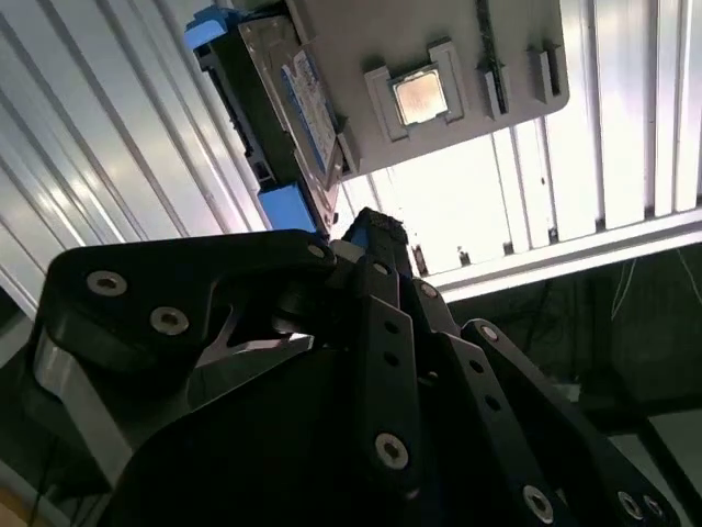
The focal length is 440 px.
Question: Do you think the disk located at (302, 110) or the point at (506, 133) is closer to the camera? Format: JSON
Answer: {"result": "disk located at (302, 110)"}

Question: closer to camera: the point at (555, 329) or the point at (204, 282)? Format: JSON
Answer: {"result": "point at (204, 282)"}

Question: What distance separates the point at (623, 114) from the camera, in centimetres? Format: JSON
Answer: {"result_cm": 32.9}

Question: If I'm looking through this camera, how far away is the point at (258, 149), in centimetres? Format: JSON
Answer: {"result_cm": 19.7}

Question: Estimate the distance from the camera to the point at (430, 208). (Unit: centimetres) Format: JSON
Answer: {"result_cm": 37.7}

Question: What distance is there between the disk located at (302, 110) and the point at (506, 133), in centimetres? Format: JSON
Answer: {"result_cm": 18.7}

